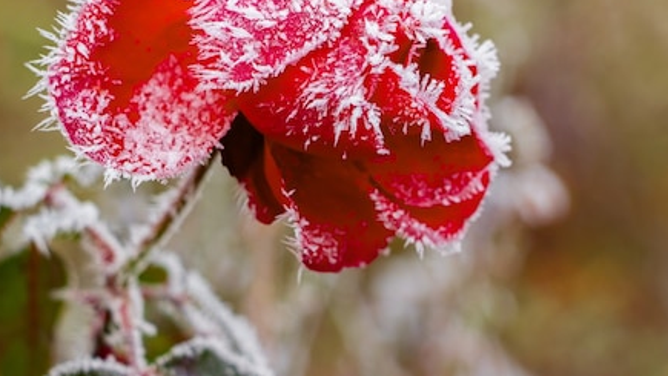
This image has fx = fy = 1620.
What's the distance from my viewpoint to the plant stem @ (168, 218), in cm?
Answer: ~22.7 centimetres.
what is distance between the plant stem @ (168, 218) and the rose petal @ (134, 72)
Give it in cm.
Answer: ~2.3 centimetres.
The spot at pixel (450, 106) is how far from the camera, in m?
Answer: ~0.218 metres.
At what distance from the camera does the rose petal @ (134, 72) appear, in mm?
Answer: ~218 millimetres.
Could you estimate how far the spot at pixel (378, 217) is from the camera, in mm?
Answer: ~227 millimetres.
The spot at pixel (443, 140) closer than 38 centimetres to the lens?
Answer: Yes.
